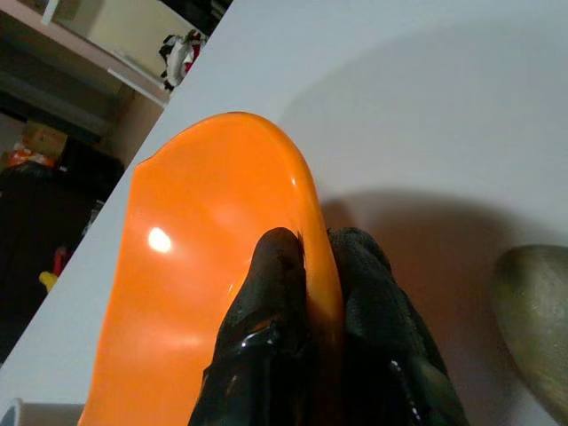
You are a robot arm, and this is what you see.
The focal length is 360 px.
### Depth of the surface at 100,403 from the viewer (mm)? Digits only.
195

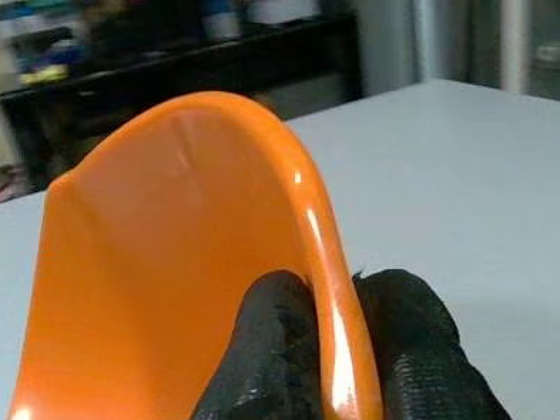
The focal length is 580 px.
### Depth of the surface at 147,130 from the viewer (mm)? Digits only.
148

